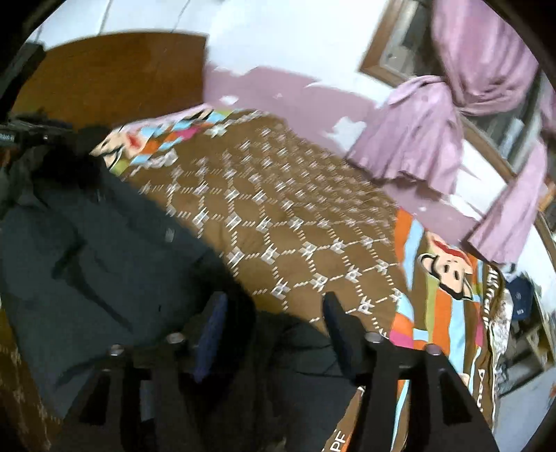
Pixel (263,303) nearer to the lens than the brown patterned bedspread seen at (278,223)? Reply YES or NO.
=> YES
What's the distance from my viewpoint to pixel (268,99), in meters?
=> 0.915
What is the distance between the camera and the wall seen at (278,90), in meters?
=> 0.865
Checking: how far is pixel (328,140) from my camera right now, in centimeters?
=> 90.1
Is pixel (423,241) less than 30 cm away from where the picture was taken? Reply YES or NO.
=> NO
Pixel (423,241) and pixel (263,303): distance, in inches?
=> 26.1
